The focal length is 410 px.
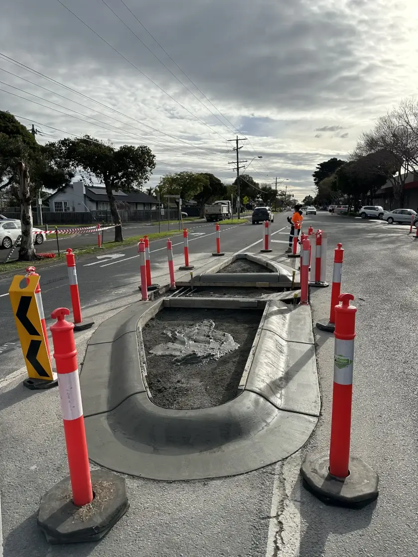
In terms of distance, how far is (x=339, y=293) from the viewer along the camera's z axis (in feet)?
21.9

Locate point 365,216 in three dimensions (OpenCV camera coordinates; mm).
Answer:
(19466, -7681, 50406)

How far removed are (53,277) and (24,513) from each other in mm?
10437

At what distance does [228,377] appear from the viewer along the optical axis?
15.0 feet

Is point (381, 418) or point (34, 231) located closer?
point (381, 418)

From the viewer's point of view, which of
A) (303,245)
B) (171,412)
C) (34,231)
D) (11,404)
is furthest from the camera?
(34,231)

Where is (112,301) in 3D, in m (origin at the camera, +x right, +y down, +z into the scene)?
(-2.08, 0.49, 8.78)

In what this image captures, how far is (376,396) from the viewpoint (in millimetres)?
4207

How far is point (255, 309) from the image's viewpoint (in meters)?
7.18

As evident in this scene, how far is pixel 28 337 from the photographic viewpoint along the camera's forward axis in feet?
15.2

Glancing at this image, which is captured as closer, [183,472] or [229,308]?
[183,472]

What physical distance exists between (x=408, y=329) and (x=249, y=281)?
12.9 feet

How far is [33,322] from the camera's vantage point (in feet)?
14.8

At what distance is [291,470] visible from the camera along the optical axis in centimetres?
305

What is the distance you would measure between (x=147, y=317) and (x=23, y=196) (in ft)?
36.5

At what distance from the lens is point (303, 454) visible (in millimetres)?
3252

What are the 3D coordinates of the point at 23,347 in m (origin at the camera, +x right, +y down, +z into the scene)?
(-2.15, 0.80, 4.71)

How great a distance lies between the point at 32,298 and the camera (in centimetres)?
444

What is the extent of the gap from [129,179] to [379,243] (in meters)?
13.1

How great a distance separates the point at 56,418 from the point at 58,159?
19.4 metres

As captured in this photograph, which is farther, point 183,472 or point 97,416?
point 97,416

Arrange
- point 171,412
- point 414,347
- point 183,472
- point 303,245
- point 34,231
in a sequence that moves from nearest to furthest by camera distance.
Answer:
point 183,472
point 171,412
point 414,347
point 303,245
point 34,231

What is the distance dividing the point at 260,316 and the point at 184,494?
431 centimetres
